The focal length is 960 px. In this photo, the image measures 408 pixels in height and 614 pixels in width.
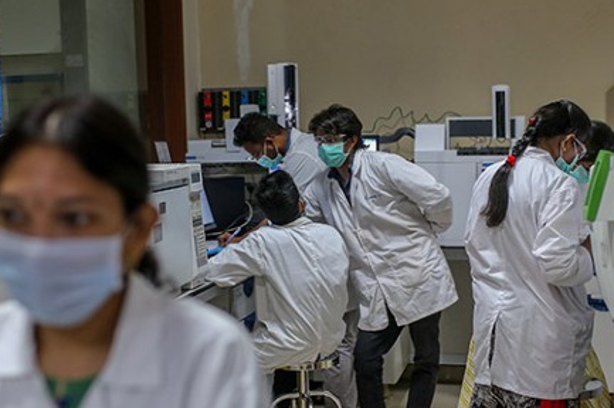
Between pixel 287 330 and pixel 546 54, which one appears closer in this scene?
pixel 287 330

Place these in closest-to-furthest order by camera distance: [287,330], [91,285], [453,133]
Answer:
[91,285], [287,330], [453,133]

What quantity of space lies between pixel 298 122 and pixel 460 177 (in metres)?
1.01

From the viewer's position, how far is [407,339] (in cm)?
484

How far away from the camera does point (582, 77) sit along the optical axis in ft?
16.3

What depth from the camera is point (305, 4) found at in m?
5.29

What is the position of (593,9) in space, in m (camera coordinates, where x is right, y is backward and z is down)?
(1.45, -4.94, -0.99)

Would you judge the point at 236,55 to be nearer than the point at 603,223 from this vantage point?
No

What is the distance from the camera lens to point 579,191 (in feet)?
8.93

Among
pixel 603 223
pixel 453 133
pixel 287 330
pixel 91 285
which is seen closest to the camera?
pixel 91 285

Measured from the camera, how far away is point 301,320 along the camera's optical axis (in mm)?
3421

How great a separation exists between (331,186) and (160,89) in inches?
64.5

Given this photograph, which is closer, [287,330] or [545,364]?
[545,364]

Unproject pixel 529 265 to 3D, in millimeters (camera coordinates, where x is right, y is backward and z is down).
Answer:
(636, -2741, 176)

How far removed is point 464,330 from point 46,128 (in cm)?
405

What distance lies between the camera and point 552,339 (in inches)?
106

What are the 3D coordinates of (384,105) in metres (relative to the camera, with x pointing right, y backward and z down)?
(0.42, -5.20, -0.53)

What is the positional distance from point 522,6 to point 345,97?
3.38 feet

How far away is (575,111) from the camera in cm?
283

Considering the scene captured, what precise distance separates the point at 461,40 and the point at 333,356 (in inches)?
83.6

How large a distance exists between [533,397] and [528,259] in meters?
0.39

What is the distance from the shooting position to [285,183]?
3.48 meters

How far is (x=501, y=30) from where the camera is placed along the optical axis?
16.6 ft
